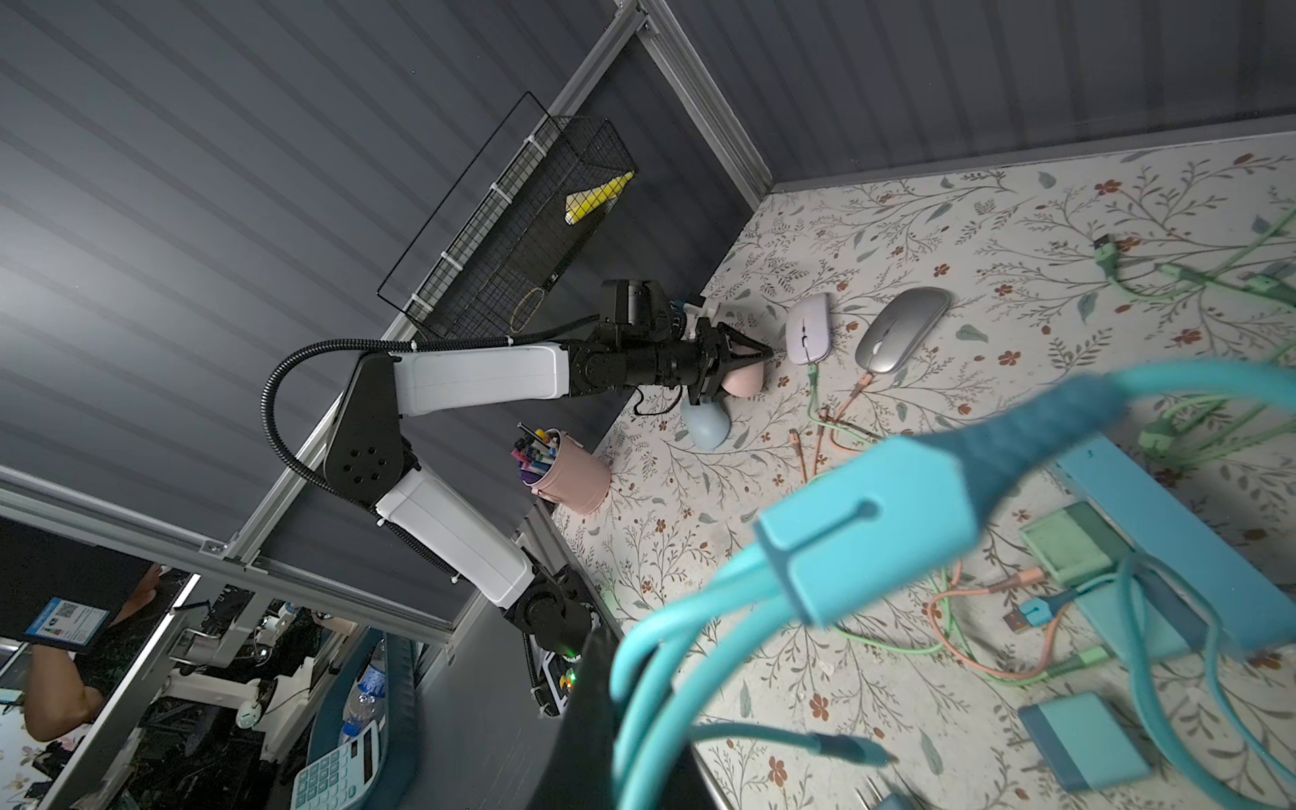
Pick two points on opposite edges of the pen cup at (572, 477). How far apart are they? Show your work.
True size ≈ 8.9 cm
Edge pixels: (561, 504), (584, 450)
Size in the image = sqrt((584 - 561)^2 + (504 - 450)^2) = 59 px
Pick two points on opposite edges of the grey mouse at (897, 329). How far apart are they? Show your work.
True size ≈ 11.2 cm
Edge pixels: (865, 369), (931, 288)
Size in the image = sqrt((931 - 865)^2 + (369 - 288)^2) = 104 px
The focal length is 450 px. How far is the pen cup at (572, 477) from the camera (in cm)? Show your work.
Distance = focal length * true size / size in the image = 450 * 8.9 / 59 = 67.9 cm
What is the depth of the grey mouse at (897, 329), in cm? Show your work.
Distance = focal length * true size / size in the image = 450 * 11.2 / 104 = 48.5 cm
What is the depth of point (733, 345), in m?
0.581
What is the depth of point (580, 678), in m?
0.080
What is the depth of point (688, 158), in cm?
84.3
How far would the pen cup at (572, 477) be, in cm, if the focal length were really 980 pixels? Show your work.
Distance = focal length * true size / size in the image = 980 * 8.9 / 59 = 147.8 cm
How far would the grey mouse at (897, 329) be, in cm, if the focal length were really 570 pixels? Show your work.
Distance = focal length * true size / size in the image = 570 * 11.2 / 104 = 61.4 cm
